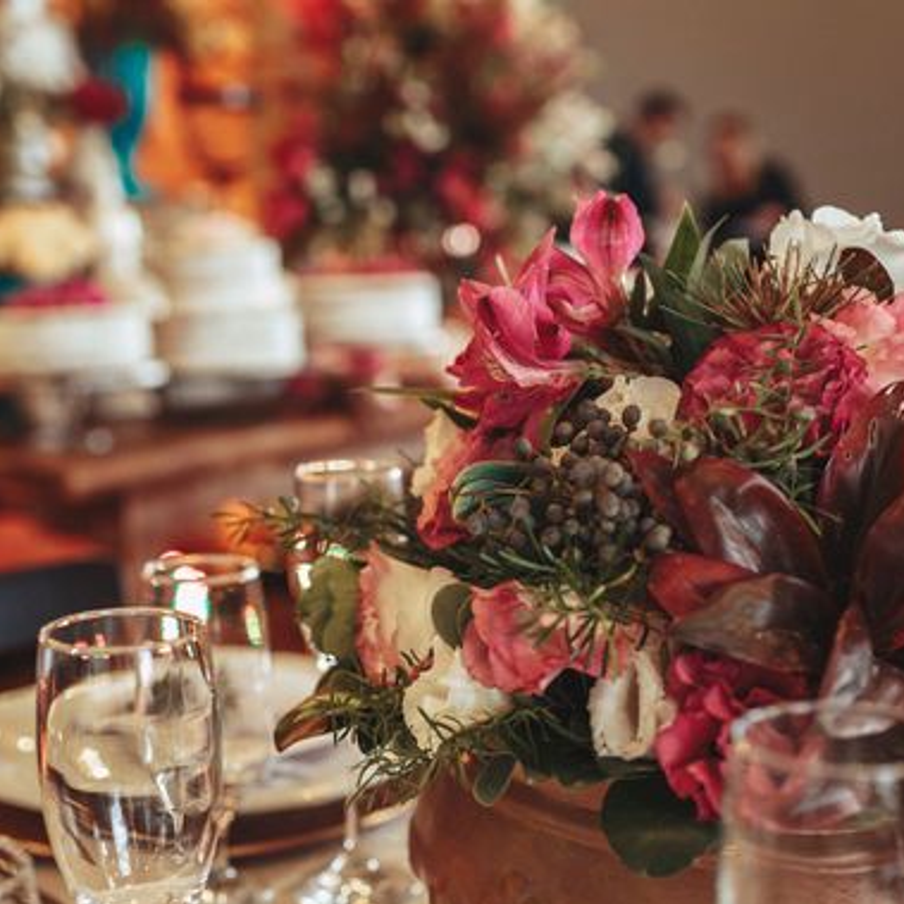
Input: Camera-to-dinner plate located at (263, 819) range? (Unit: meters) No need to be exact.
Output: 1.6
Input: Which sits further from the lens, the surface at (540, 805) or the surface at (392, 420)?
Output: surface at (392, 420)
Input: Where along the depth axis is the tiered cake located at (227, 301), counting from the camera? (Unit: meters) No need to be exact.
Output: 2.9
